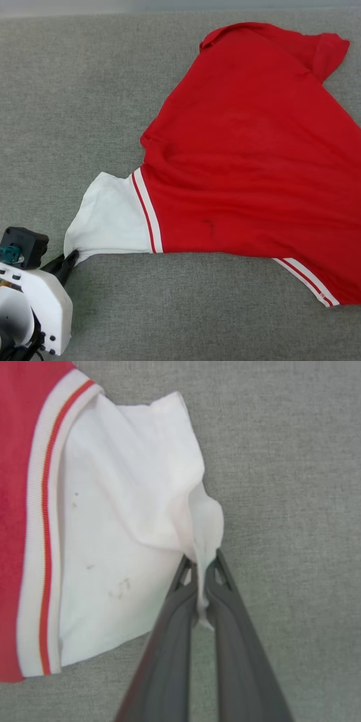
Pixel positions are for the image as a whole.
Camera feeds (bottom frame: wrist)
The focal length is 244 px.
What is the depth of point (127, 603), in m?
0.124
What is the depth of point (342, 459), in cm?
14.3
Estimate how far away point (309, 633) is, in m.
0.139
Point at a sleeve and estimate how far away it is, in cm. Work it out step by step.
Pixel: (119, 526)
Opposite edges: (141, 634), (142, 404)
Size in pixels = √((142 - 141)² + (634 - 404)²) = 230 px
True size ≈ 12.4 cm
Depth = focal length × true size / size in pixels = 244 × 12.4 / 230 = 13.2 cm
